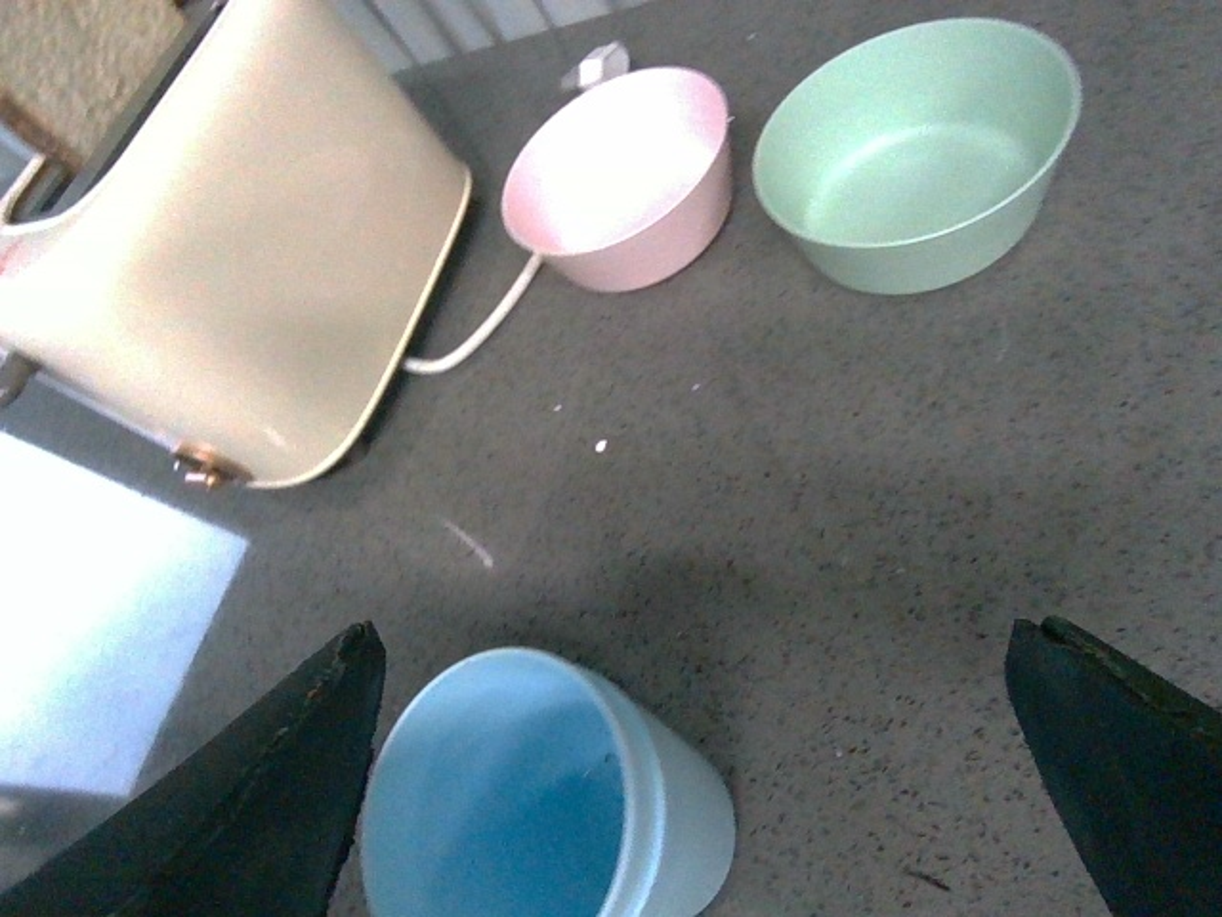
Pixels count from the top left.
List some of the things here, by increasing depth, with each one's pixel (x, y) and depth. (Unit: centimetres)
1. cream toaster: [243, 270]; 32.3 cm
2. green cup: [913, 159]; 33.1 cm
3. pink cup: [629, 182]; 39.9 cm

